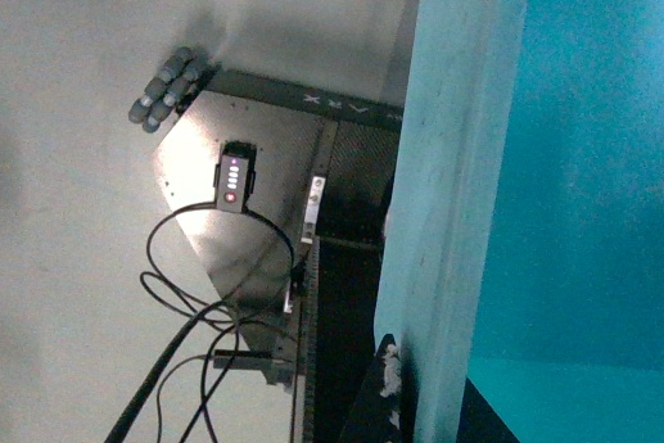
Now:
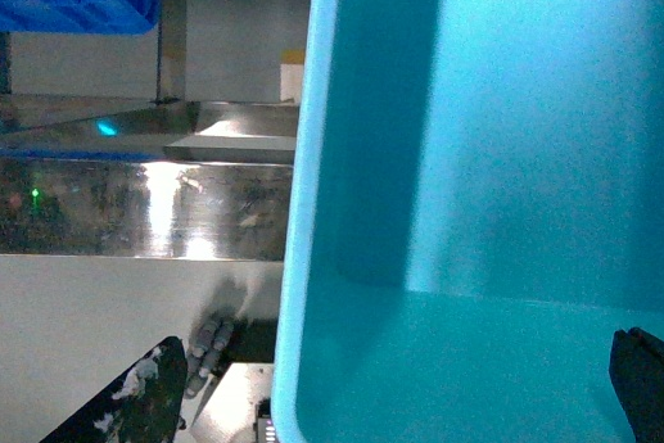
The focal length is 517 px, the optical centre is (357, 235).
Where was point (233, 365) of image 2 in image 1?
[202, 93]
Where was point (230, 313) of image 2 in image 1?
[204, 56]
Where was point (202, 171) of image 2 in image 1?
out of view
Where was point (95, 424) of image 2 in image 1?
on the gripper
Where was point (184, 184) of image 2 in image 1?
out of view
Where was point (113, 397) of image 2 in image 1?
on the gripper
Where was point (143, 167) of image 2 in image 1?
out of view
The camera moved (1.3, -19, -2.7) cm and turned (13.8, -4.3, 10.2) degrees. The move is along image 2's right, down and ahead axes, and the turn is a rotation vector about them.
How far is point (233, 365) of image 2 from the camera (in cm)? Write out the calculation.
Same point in image 1: (202, 93)
Lens distortion: small
Without the rotation = (202, 93) rotated by (-13.8, 4.3, -10.2) degrees = (237, 246)
Shift in y = 246 − 365 = -119 px
Pixels from centre = 246 − 235 = 11 px
Depth = (focal length × move down − pixels from centre × move ahead) / shift = (517 × (-19) − 11 × (-2.7)) / (-119) = (-9823 − (-29.7)) / (-119) = -9793.3 / (-119) = 82.3 cm
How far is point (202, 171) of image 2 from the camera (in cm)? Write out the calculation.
Same point in image 1: out of view, so can't triangulate
Depth ≈ 18.9 cm
